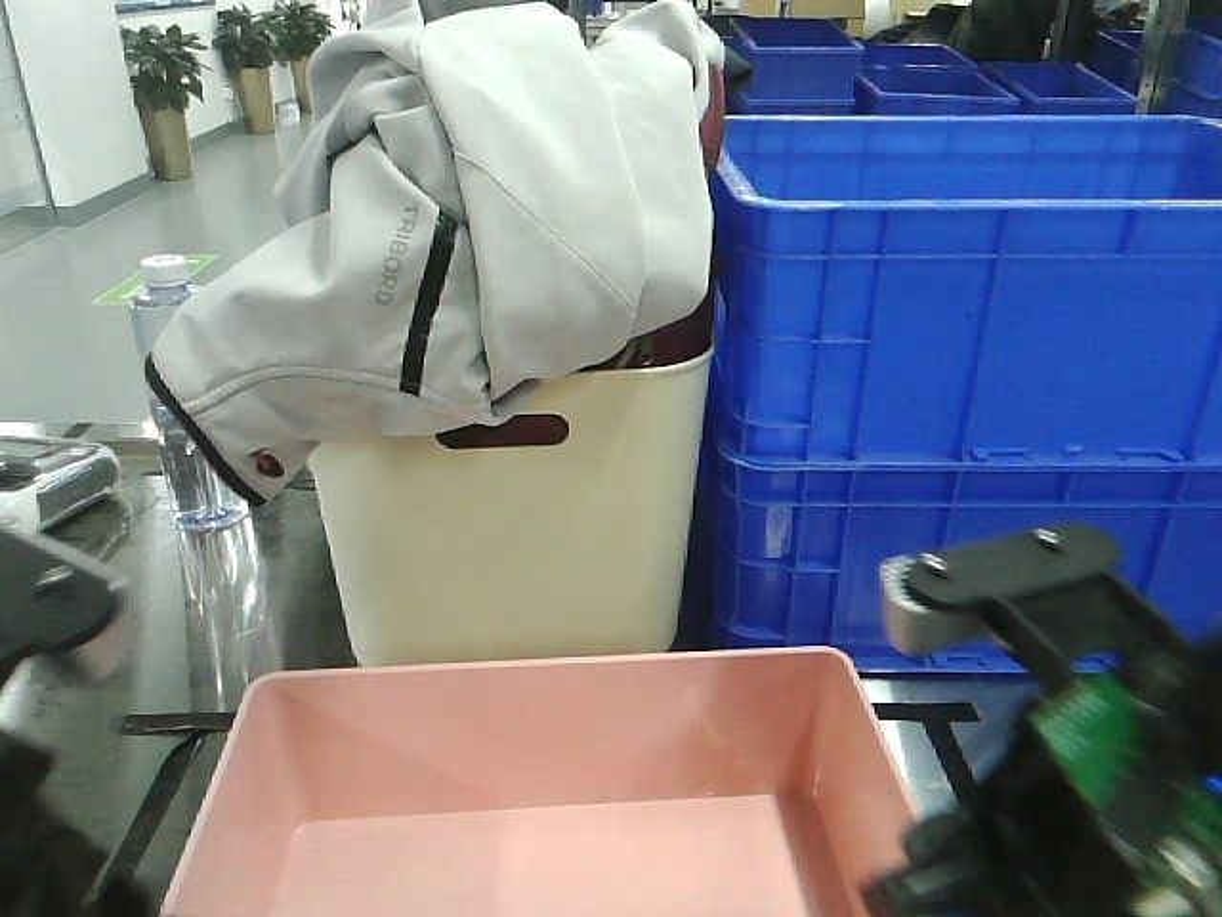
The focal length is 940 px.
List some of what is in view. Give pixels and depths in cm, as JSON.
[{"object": "clear water bottle", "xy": [216, 547], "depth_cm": 80.6}, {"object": "grey jacket", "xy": [474, 203], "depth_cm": 41.0}, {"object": "cream plastic basket", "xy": [585, 543], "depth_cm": 58.6}]
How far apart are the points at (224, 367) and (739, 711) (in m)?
0.33
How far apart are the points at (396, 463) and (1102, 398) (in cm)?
42.2
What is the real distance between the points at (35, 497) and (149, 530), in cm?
9.2
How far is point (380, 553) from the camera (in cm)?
57.8
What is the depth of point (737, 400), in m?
0.59
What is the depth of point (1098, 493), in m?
0.59
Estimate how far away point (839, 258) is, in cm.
52.1
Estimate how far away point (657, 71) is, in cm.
52.0
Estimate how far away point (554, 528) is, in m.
0.58
